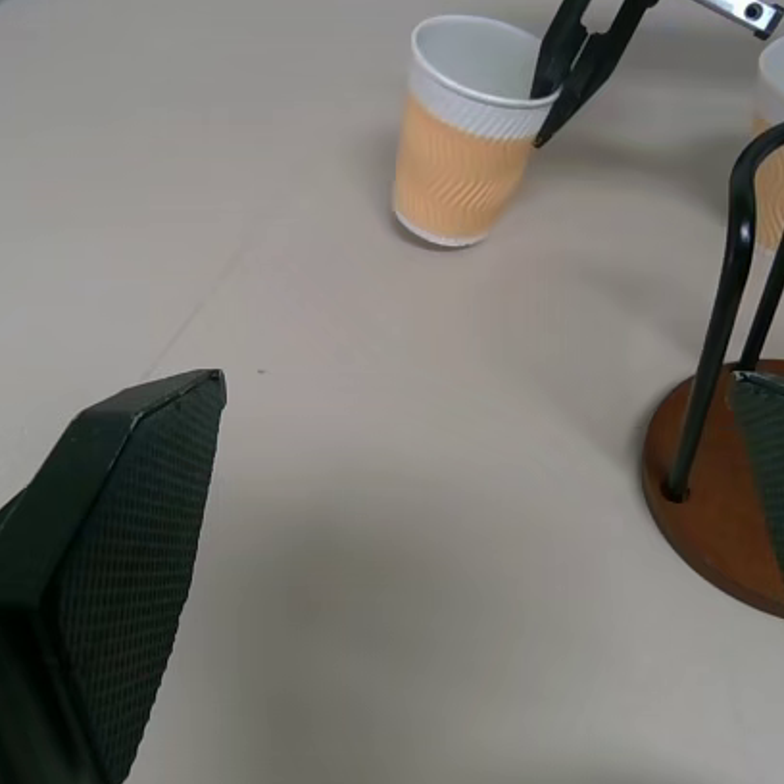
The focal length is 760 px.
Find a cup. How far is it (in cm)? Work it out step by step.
Pixel: (475, 122)
Edges: (462, 246), (489, 19)
Size in the image = √((489 − 462)² + (246 − 19)²) = 229 px
Actual size ≈ 10.5 cm
Depth = focal length × actual size ÷ size in the image = 760 × 10.5 ÷ 229 = 34.8 cm
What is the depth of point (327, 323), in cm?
35.5
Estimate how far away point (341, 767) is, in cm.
21.8
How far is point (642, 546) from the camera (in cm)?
26.5
